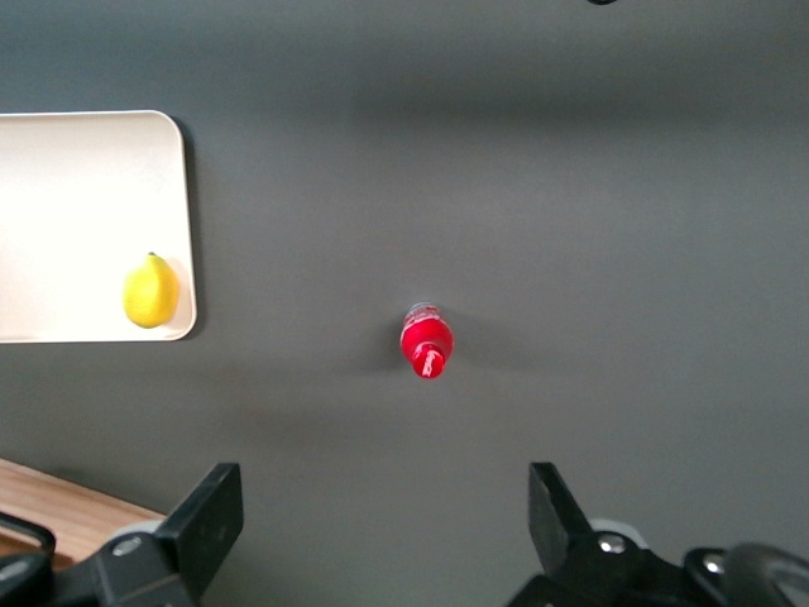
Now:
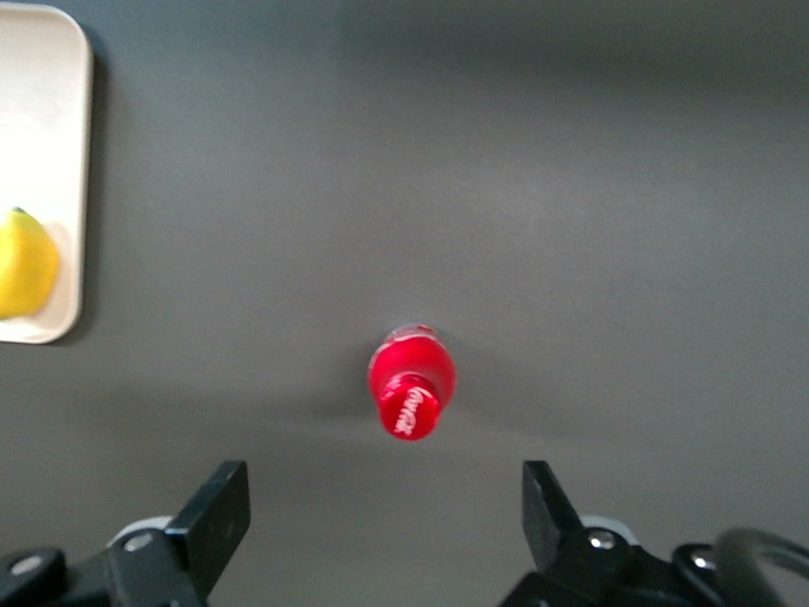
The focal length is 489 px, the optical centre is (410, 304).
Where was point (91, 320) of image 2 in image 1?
[204, 321]
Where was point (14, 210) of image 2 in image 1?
[149, 254]
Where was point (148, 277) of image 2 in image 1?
[239, 288]
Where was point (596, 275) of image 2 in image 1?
[544, 259]
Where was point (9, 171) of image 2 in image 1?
[136, 225]
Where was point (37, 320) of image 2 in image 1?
[170, 324]
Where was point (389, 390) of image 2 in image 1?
[416, 353]
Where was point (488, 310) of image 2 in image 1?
[472, 289]
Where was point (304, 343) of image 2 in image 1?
[350, 323]
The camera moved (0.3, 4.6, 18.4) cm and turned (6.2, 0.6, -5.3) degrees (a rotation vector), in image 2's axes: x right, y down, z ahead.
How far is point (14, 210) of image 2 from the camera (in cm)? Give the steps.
In image 1: (149, 254)
Lens distortion: small
With the camera's turn undone = (149, 254) rotated by (-6.2, -0.6, 5.3) degrees = (148, 283)
Shift in x = 148 - 14 = 134 px
Pixels from centre = 148 - 410 = -262 px
Depth = (focal length * move right - pixels from centre * move ahead) / shift = (489 * 0.3 - (-262) * 18.4) / 134 = (146.7 - (-4820.8)) / 134 = 4967.5 / 134 = 37.1 cm
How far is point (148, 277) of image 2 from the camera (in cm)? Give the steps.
In image 1: (239, 288)
Lens distortion: small
With the camera's turn undone = (239, 288) rotated by (-6.2, -0.6, 5.3) degrees = (233, 325)
Shift in x = 233 - 148 = 85 px
Pixels from centre = 233 - 410 = -177 px
Depth = (focal length * move right - pixels from centre * move ahead) / shift = (489 * 0.3 - (-177) * 18.4) / 85 = (146.7 - (-3256.8)) / 85 = 3403.5 / 85 = 40.0 cm
